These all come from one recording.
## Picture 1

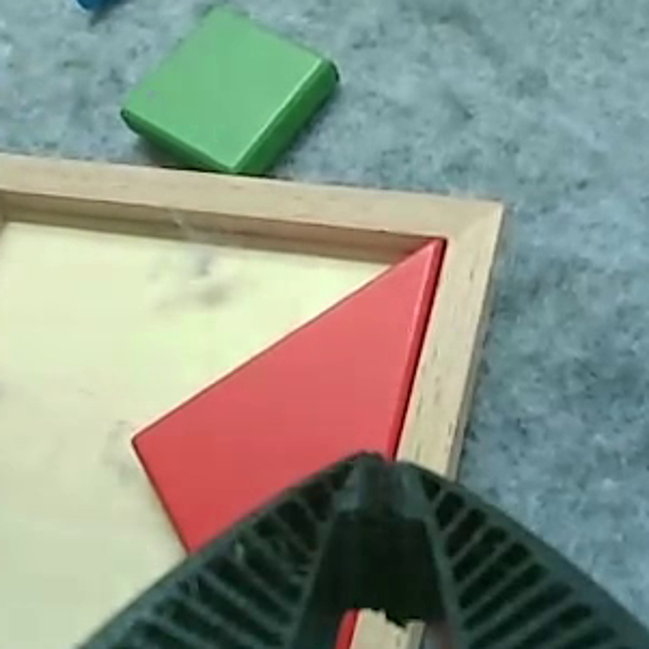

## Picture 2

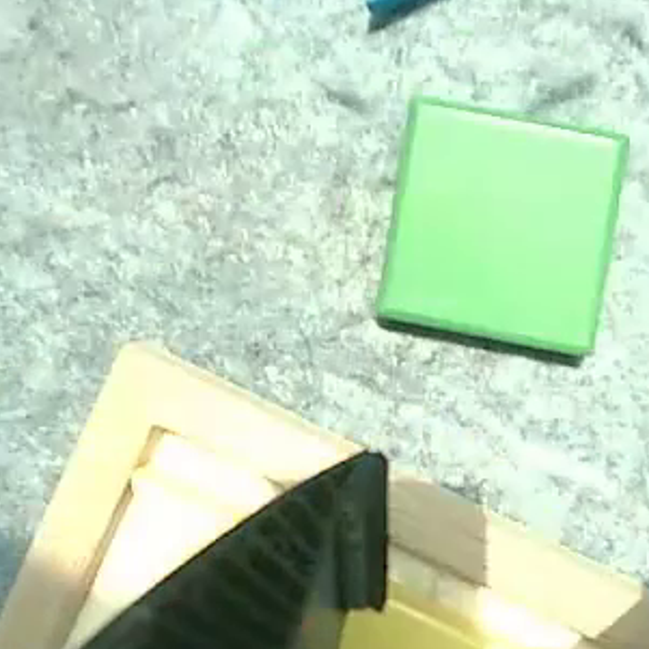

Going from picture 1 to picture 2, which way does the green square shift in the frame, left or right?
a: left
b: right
b
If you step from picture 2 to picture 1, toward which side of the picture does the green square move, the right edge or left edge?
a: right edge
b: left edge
b
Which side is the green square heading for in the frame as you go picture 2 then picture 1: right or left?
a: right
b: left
b
